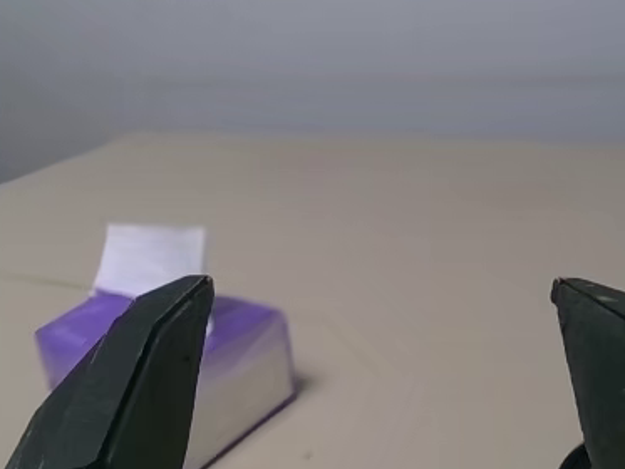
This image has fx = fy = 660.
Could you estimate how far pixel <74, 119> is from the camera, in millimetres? about 1719 mm
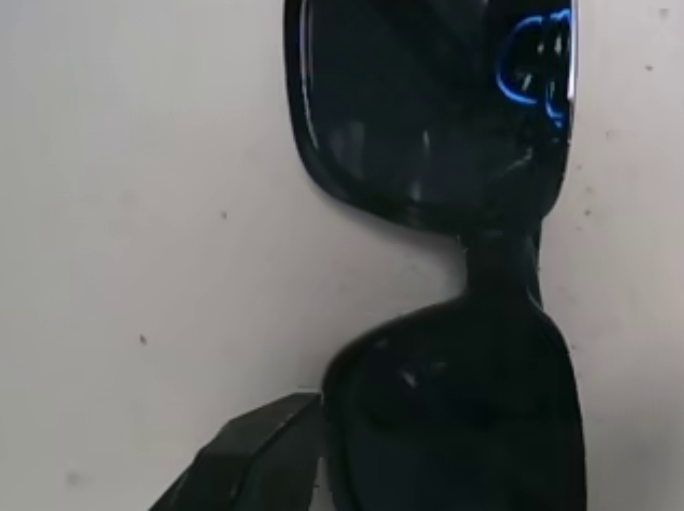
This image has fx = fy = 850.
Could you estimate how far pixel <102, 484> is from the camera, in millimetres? about 178 mm
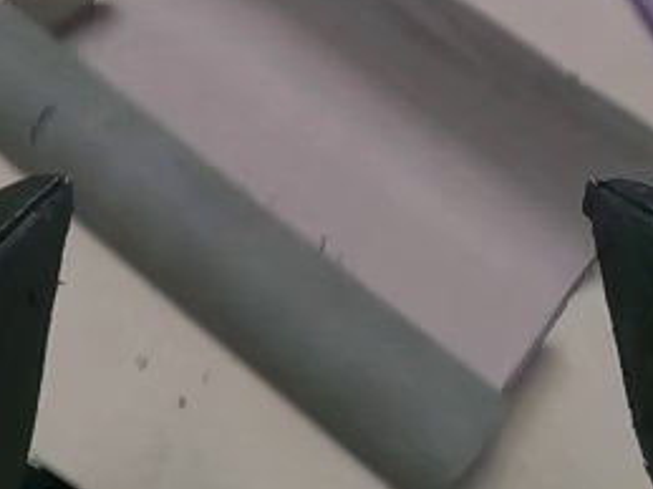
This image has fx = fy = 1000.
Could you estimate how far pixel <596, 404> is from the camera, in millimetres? about 250 mm
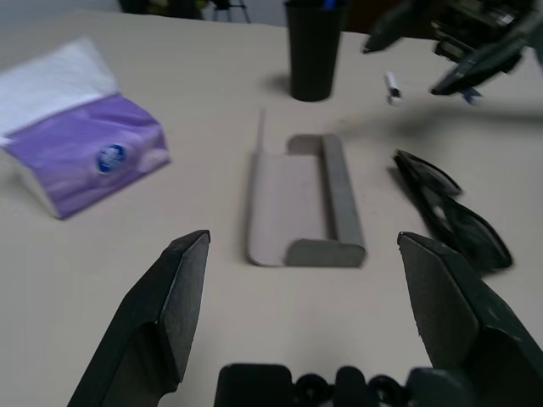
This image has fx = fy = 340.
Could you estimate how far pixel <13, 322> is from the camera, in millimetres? about 214 mm
